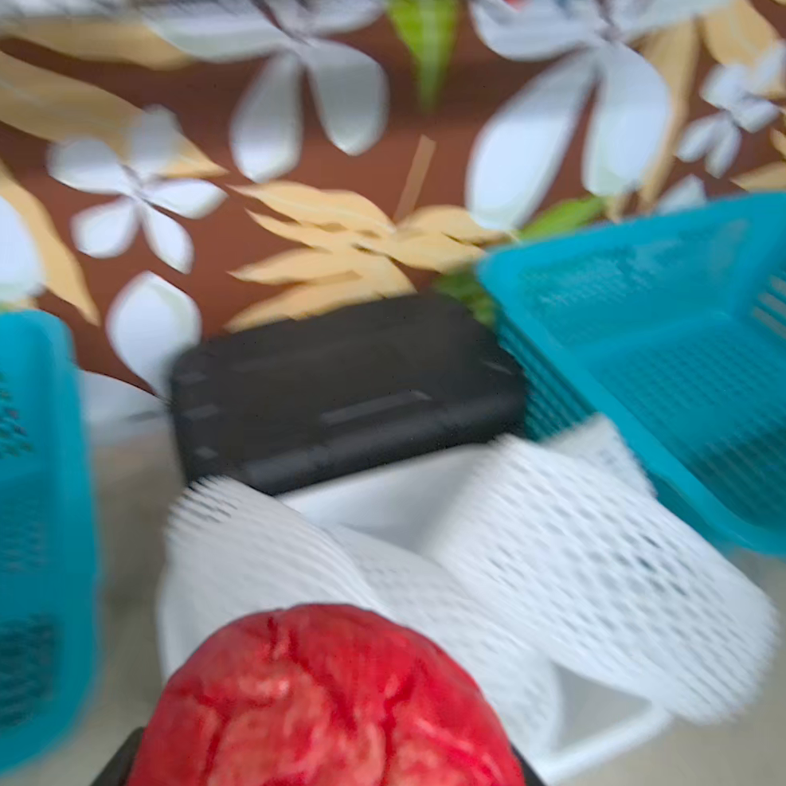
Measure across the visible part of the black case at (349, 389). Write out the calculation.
True span ≈ 24.0 cm
Opposite edges: (175, 434), (503, 350)
Span in pixels = √((503 - 175)² + (434 - 350)²) = 339 px
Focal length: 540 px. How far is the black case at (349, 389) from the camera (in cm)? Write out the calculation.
Distance = focal length × true span / span in pixels = 540 × 24.0 / 339 = 38.2 cm
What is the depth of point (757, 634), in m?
0.220
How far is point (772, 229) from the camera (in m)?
0.484
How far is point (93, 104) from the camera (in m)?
0.298
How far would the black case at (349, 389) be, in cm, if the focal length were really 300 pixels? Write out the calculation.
Distance = focal length × true span / span in pixels = 300 × 24.0 / 339 = 21.2 cm
